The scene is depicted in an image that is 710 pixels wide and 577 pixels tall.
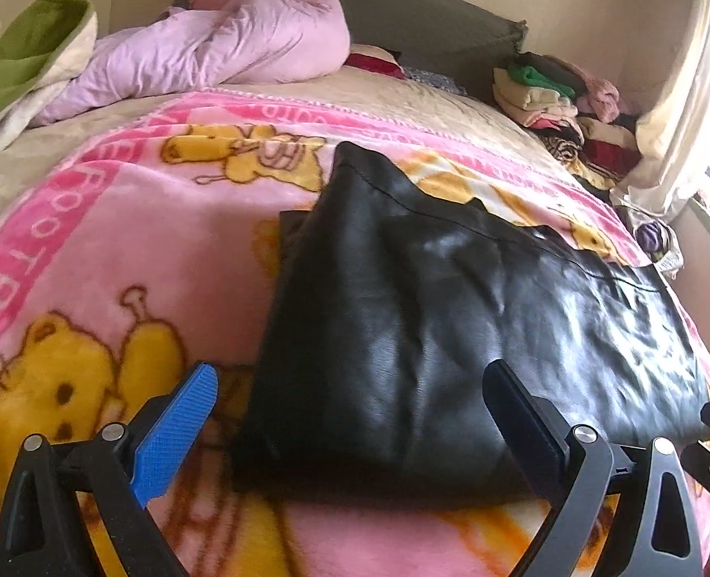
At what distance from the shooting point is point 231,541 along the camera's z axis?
4.00 inches

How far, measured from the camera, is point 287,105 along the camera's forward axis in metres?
0.513

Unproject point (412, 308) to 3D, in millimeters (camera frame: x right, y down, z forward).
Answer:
(31, 11, 176)

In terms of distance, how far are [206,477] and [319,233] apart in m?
0.146

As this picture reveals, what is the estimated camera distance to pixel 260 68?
677 millimetres

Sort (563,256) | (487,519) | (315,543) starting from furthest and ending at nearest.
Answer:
(563,256) > (487,519) > (315,543)

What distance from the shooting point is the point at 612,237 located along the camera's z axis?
1.745 ft

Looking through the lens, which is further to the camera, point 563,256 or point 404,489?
point 563,256

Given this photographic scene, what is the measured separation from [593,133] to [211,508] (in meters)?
1.919

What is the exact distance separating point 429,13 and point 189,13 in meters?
1.436

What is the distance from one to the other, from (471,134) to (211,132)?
0.723 meters

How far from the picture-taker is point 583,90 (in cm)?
117.8

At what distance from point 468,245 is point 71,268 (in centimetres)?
29.8

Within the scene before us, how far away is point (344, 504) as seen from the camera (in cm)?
12.6

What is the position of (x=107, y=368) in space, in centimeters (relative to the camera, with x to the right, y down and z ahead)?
(-13.8, 4.7, 14.2)

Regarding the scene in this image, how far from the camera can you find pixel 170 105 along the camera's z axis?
0.442 m

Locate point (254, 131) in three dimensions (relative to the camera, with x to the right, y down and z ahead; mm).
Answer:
(-141, -220, 409)

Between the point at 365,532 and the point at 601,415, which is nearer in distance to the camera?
the point at 365,532

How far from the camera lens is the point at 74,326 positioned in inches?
5.87

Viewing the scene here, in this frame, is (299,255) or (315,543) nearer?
(315,543)

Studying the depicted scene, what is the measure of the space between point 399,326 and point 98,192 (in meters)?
0.299

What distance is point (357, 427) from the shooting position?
0.124 m

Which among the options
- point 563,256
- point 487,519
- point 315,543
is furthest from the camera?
point 563,256
